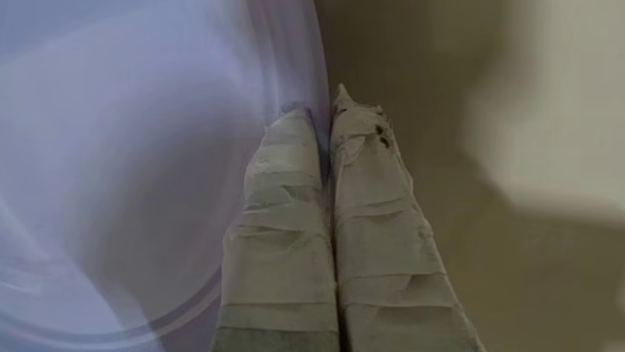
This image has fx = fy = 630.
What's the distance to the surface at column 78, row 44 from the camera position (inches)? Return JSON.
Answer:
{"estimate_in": 6.9}
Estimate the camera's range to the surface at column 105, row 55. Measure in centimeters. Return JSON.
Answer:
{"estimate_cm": 17.6}
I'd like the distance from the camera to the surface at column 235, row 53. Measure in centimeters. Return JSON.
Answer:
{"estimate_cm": 16.2}
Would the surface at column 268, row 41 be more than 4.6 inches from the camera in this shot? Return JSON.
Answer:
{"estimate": true}
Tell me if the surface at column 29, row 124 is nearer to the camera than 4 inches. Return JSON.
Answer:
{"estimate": false}
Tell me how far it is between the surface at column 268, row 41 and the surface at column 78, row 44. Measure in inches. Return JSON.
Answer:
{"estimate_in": 2.5}
